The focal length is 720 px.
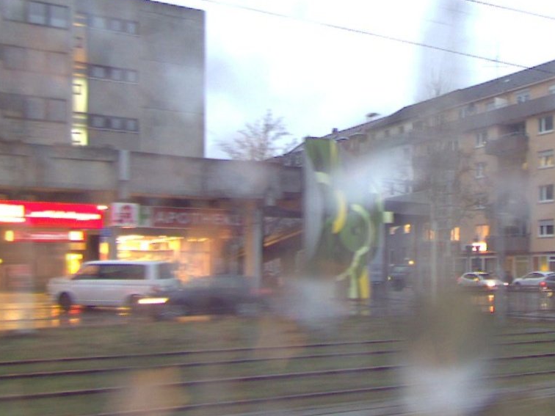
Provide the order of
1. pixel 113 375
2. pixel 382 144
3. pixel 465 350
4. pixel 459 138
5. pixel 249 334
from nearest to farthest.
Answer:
pixel 113 375, pixel 465 350, pixel 249 334, pixel 459 138, pixel 382 144

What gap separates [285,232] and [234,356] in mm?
41633

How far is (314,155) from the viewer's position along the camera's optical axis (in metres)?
38.5

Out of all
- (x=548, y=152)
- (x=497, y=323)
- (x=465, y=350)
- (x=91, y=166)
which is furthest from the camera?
(x=548, y=152)

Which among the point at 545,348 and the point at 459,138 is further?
the point at 459,138

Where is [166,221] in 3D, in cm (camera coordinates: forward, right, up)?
(3594, -536, -65)

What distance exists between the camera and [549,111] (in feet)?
191

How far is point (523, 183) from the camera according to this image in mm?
60316

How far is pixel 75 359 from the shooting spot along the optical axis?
34.2 ft

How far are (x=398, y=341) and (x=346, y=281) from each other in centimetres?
2647

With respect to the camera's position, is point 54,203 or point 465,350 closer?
point 465,350

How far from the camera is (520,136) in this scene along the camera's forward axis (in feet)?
197

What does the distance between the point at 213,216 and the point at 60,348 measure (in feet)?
83.7

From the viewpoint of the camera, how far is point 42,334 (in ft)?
45.1

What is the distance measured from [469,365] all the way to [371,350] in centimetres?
233

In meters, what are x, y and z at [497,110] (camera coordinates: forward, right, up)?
(62.72, 19.38, 8.21)

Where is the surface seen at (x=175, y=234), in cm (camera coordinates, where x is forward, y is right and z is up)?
(4199, -574, -148)

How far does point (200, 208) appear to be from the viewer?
121 ft

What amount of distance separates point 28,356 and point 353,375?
501cm

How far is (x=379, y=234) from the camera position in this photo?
40.0m

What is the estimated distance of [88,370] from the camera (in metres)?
9.65

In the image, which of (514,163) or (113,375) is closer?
(113,375)

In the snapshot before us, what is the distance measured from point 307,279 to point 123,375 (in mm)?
29140
